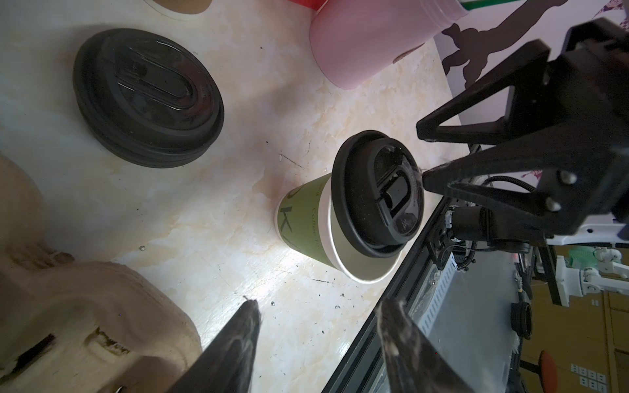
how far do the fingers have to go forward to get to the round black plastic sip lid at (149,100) About 3.5 inches.
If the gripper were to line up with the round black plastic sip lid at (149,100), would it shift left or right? Left.
